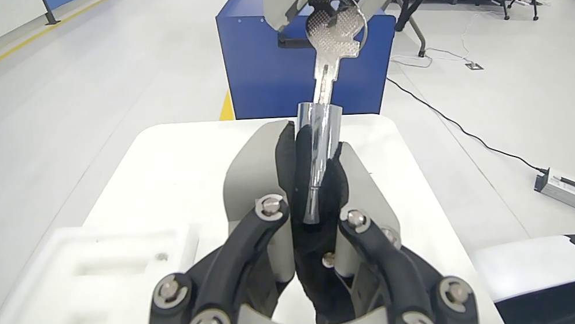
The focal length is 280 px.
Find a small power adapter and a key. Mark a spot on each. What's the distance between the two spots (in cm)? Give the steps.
Small power adapter: pixel (558, 186), depth ≈ 125.7 cm
Key: pixel (332, 31), depth ≈ 12.1 cm
Offset in the image plane ≈ 116.9 cm
Depth offset = 125.7 - 12.1 = 113.6 cm
Straight-line distance = sqrt(offset in the image plane^2 + depth offset^2) = sqrt(116.9^2 + 113.6^2) = 163.0 cm
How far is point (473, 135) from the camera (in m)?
1.659
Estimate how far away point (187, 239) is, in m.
0.389
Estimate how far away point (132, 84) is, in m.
2.015
